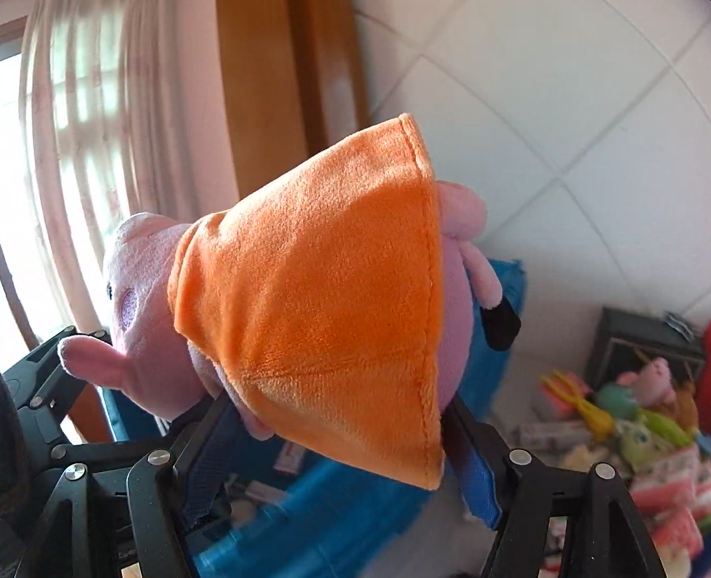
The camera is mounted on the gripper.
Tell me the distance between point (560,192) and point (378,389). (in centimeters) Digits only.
67.4

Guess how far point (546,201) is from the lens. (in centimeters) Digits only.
56.8

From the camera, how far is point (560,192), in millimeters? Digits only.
547

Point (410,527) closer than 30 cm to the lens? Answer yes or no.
No.

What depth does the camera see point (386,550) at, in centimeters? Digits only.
34.3

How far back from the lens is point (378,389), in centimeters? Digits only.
7.7

